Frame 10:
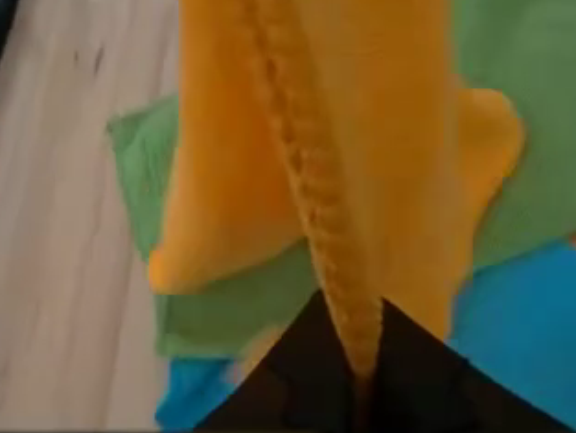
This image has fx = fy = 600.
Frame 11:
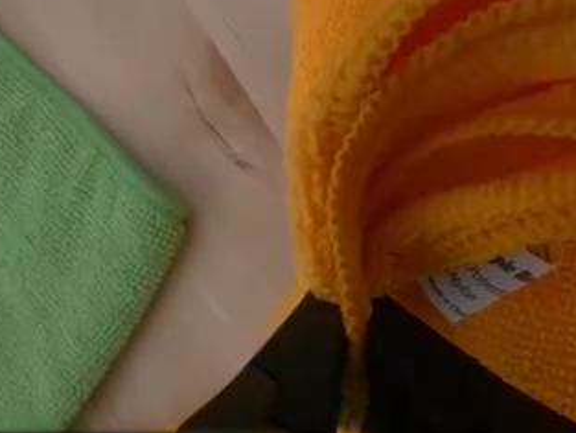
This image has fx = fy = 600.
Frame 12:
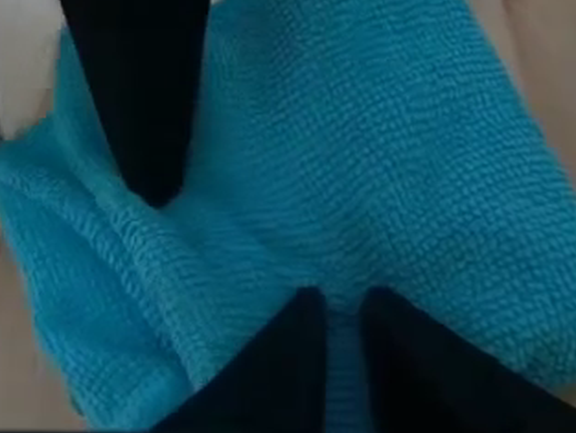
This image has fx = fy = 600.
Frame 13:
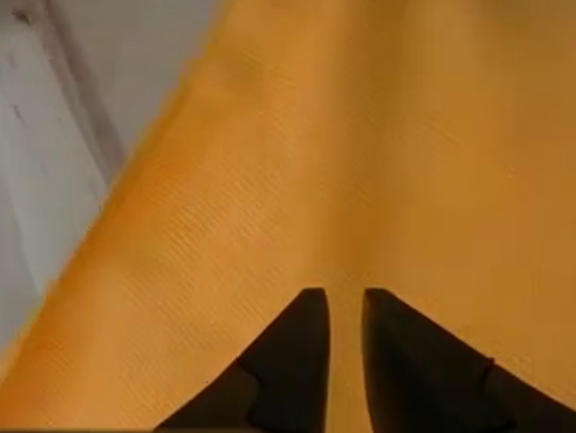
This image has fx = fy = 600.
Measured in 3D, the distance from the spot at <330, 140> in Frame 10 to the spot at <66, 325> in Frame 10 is 0.270 m.
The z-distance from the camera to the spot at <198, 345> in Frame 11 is 0.173 m.
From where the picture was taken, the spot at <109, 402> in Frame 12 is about 0.107 m away.
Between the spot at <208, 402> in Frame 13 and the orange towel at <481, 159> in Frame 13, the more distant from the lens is the orange towel at <481, 159> in Frame 13.
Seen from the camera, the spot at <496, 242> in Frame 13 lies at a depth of 0.148 m.
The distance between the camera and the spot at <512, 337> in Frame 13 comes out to 0.141 m.
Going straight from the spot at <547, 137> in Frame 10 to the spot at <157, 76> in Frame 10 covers 0.241 m.
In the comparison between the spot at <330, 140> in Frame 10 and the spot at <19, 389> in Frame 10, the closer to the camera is the spot at <330, 140> in Frame 10.
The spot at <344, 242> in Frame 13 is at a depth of 0.163 m.
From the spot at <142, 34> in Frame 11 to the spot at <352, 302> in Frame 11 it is 0.131 m.
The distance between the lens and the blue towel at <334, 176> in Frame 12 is 0.120 m.
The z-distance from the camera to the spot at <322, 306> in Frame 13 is 0.097 m.
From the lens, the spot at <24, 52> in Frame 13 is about 0.251 m away.
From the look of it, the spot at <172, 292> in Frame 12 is 0.109 m from the camera.
